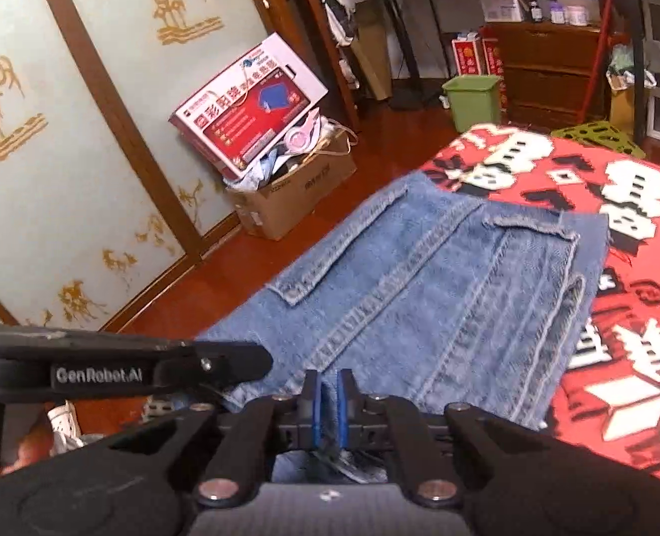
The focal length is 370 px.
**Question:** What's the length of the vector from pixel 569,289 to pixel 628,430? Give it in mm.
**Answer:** My estimate is 79 mm.

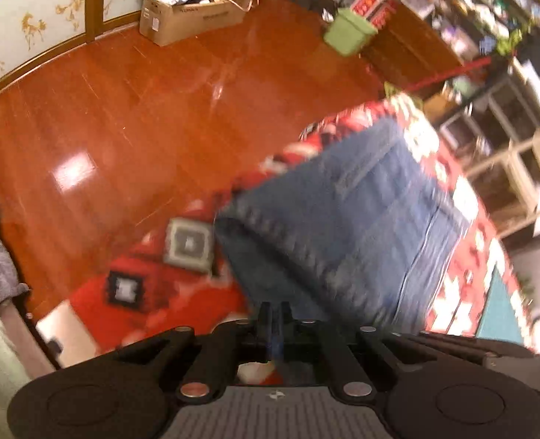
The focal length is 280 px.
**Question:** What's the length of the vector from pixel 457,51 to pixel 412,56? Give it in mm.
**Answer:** My estimate is 287 mm.

